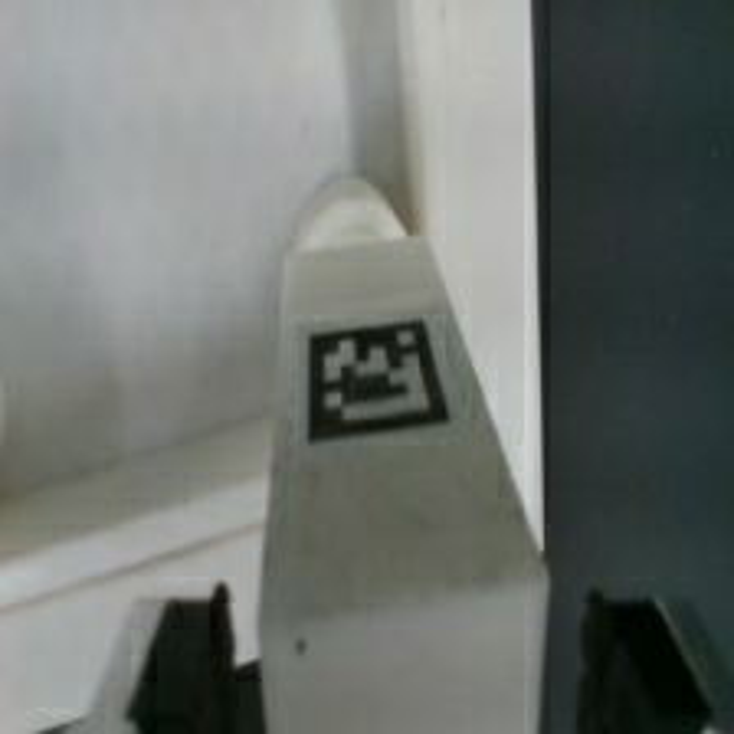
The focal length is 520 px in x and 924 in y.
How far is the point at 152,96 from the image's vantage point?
0.458ft

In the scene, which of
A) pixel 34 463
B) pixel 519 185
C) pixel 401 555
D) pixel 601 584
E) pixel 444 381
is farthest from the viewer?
pixel 601 584

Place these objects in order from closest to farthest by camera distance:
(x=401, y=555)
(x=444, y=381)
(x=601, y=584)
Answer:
(x=401, y=555) < (x=444, y=381) < (x=601, y=584)

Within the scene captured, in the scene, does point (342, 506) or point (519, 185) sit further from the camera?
point (519, 185)

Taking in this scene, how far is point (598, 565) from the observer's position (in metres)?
0.184

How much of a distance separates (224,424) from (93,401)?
1.46 inches

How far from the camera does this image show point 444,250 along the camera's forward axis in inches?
5.07

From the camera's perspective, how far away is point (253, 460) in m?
0.141

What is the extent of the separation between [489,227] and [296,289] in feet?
0.173

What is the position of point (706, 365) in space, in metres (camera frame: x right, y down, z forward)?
(0.113, 0.001, 0.176)

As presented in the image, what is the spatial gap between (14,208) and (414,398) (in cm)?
12.3

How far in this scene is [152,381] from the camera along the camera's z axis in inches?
5.99

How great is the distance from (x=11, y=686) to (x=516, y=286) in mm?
143

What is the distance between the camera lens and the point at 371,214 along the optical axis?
0.414 ft

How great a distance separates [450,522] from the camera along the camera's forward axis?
6.2cm

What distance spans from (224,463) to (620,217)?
128mm

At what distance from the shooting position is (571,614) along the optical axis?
0.186 m

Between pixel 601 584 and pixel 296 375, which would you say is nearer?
pixel 296 375

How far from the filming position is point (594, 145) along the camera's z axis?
159 millimetres

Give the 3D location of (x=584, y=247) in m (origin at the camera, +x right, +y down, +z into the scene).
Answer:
(0.067, -0.020, 0.164)

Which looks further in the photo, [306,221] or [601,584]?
[601,584]

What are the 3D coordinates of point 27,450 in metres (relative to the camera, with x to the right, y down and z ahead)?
(-0.100, 0.015, 0.151)
